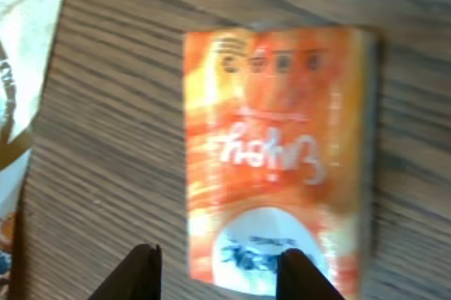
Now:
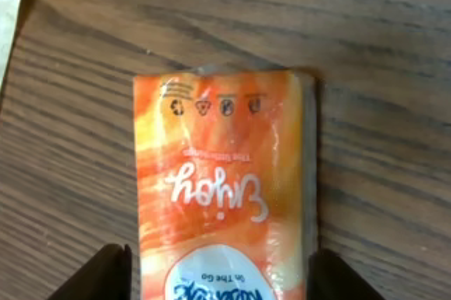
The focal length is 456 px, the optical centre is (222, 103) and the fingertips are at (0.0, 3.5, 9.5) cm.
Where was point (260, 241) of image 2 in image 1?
[314, 205]
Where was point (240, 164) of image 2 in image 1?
[295, 124]
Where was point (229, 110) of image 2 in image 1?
[285, 67]
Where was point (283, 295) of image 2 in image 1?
[336, 260]
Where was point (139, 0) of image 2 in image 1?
out of view
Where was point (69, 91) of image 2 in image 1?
[117, 50]
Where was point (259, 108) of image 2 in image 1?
[318, 65]
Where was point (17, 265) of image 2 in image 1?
[66, 222]
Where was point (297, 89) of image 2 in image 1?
[359, 45]
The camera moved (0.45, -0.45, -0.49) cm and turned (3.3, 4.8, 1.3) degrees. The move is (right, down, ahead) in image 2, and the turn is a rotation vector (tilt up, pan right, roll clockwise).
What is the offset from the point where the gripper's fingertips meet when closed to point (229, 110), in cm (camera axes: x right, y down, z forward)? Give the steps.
Same point in image 1: (285, 67)
Lens distortion: small
With the camera's turn undone = (285, 67) rotated by (-3.3, -4.8, -1.3) degrees = (246, 93)
Parallax in x = 246 − 229 = 17 px
Pixels from centre = 246 − 222 = 24 px
Depth = (focal length × move right − pixels from centre × move ahead) ÷ parallax = (456 × 0.45 − 24 × (-0.49)) ÷ 17 = (205.2 − (-11.76)) ÷ 17 = 216.96 ÷ 17 = 12.8 cm
Right of the camera = (x − centre x) × depth ÷ focal length = (229 − 222) × 12.8 ÷ 456 = 0.2 cm
Down from the camera = (y − centre y) × depth ÷ focal length = (110 − 103) × 12.8 ÷ 456 = 0.2 cm
Offset = (right, down, depth) − fingertips = (0.2, 0.2, 12.8) − (0.0, 3.5, 9.5) = (0.2, -3.3, 3.3) cm
Would the fingertips close on that exact spot? no
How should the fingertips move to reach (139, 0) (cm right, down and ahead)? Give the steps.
Same point in image 1: out of view, so can't triangulate
Estimated depth ≈ 15.9 cm
Right of the camera = (x − centre x) × depth ÷ focal length = (139 − 222) × 15.9 ÷ 456 = -2.9 cm
Down from the camera = (y − centre y) × depth ÷ focal length = (0 − 103) × 15.9 ÷ 456 = -3.6 cm
Offset = (right, down, depth) − fingertips = (-2.9, -3.6, 15.9) − (0.0, 3.5, 9.5) = (-2.9, -7.1, 6.4) cm
Would the fingertips close on that exact spot? no
